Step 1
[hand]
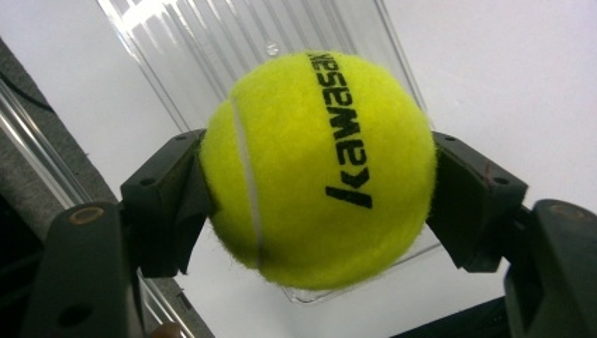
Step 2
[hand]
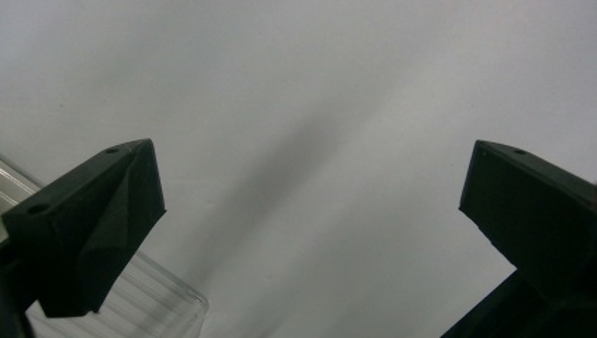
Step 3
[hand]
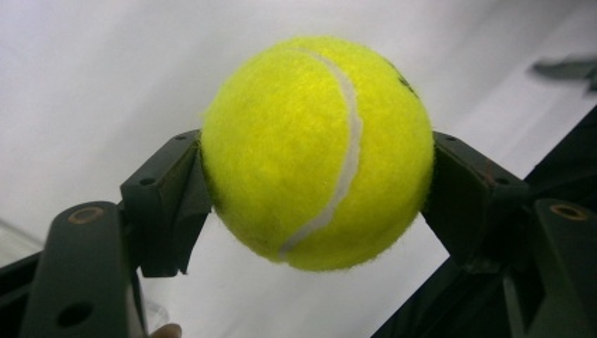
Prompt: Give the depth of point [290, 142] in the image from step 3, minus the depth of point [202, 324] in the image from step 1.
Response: -192mm.

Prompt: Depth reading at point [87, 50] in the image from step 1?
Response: 192mm.

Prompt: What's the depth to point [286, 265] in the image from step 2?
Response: 178mm.

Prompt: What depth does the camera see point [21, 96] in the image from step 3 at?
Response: 159mm.

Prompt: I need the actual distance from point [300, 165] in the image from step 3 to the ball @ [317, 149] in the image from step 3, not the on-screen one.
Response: 5mm.

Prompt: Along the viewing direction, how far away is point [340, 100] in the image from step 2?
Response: 160mm.

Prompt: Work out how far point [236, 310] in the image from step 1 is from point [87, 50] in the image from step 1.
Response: 218mm.

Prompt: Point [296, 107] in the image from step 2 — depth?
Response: 159mm.

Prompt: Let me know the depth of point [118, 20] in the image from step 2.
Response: 144mm.

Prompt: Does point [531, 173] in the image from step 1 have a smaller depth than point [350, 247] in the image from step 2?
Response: Nope.

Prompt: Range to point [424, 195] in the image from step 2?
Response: 176mm.

